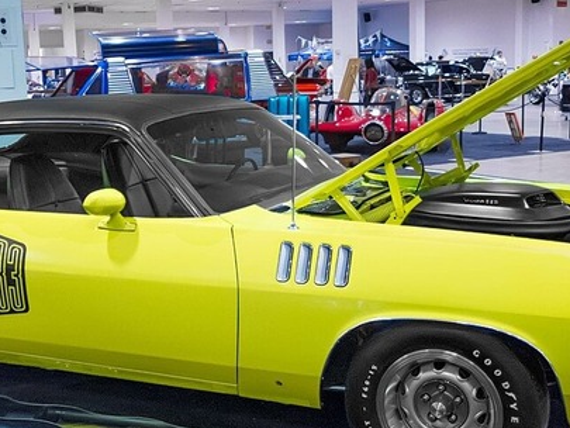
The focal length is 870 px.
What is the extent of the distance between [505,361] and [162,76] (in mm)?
9885

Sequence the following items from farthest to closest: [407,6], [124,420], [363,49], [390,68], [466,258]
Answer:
[407,6], [363,49], [390,68], [124,420], [466,258]

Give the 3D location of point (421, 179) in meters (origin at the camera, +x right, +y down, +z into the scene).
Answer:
(0.62, -0.16, 4.07)

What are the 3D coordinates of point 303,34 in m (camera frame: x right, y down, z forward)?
(1.17, -11.76, 57.62)

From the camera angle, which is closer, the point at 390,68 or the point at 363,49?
the point at 390,68

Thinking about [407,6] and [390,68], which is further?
[407,6]

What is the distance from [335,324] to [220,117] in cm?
140

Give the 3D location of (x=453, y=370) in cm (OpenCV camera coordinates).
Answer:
(57, 54, 304)

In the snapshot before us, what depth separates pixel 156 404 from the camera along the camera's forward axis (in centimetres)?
397

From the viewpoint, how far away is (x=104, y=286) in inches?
133

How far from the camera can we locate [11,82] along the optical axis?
27.2 feet

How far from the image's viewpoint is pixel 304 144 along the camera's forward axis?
4.31 m

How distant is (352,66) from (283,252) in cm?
1655

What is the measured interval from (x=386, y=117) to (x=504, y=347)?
11.1 m

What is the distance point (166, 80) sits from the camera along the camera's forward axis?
12.2 metres

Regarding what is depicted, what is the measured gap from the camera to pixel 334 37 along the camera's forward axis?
68.3ft

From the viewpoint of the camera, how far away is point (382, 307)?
301 cm

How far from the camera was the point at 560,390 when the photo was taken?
2.98m

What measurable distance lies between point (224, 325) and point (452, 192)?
44.8 inches

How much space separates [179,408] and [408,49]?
3748cm

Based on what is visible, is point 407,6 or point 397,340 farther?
point 407,6

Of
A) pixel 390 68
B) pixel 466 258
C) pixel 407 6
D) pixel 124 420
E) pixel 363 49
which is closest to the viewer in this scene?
pixel 466 258

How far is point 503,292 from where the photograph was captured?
2906 millimetres
